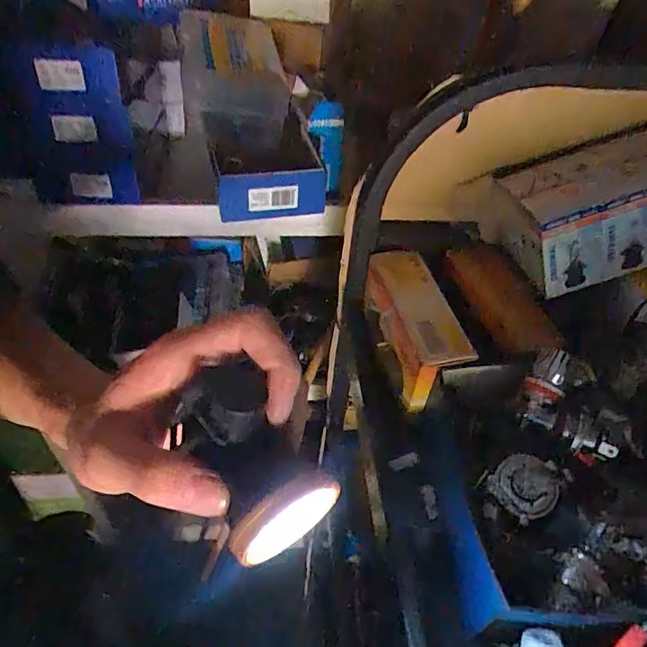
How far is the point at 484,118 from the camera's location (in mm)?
422

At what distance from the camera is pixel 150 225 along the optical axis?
691mm

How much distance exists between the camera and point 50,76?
582mm

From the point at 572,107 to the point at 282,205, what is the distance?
32.5 centimetres

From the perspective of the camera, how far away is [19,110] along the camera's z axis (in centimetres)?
59.9

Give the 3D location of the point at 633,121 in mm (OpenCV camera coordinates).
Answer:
(274, -178, 445)

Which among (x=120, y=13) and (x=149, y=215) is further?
(x=120, y=13)

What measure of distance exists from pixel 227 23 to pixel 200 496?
0.649 meters

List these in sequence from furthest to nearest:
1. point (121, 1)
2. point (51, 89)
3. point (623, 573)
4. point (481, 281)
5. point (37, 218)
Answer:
point (121, 1) → point (37, 218) → point (51, 89) → point (481, 281) → point (623, 573)

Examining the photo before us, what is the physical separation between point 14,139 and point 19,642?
581mm

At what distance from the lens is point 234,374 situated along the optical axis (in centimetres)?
22.9

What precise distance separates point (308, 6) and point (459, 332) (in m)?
0.555

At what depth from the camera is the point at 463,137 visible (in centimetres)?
44.9

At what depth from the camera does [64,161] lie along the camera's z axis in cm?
63.5

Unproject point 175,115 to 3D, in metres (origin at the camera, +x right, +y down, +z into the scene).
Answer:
(-0.245, -0.345, 0.834)

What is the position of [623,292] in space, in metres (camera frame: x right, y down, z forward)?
(0.248, -0.025, 0.417)

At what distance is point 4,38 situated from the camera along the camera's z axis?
55.8 centimetres

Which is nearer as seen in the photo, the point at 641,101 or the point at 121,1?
the point at 641,101

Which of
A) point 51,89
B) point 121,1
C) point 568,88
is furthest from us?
point 121,1

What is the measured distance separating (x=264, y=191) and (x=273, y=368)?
0.422 metres

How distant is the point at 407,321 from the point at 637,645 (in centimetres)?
25.8

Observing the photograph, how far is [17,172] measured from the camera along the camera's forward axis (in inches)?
25.07

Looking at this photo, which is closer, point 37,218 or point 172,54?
point 37,218
